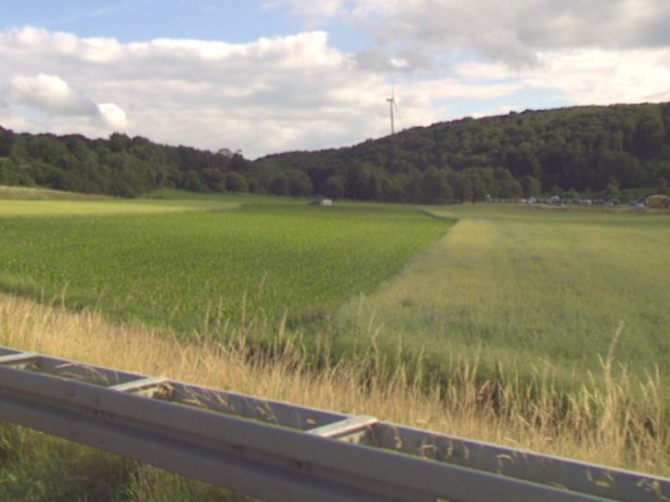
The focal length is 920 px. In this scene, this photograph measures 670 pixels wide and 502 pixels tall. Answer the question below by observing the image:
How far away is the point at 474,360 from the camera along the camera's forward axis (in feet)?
74.7

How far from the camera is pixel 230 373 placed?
2079 centimetres

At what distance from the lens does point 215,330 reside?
28.5 meters

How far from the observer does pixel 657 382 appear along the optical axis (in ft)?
77.2

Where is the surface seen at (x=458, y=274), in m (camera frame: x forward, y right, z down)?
(50.17, 6.64, 1.18)

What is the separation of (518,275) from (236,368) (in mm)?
32613

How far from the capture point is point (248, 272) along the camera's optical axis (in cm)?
5132

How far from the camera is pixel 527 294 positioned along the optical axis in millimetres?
42283

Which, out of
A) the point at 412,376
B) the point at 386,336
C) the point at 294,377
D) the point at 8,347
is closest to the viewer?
the point at 8,347

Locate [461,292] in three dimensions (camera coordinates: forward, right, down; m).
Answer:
(40.93, 5.51, 1.77)

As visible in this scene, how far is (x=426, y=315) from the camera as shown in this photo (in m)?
32.6

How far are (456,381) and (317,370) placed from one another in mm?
3518

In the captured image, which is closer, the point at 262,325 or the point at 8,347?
the point at 8,347

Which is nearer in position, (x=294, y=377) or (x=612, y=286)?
(x=294, y=377)

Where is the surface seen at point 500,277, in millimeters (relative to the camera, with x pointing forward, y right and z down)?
(49781, 8762, 1345)

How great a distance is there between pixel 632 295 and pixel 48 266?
104 feet

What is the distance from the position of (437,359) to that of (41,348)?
43.2ft

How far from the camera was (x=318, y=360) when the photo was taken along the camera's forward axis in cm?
2335

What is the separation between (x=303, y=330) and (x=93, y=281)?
1958 cm

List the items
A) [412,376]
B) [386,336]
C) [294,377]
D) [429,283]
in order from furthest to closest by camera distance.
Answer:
[429,283], [386,336], [294,377], [412,376]

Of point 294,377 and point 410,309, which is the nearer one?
point 294,377

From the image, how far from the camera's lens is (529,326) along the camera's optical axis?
1254 inches

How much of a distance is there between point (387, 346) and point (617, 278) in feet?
135
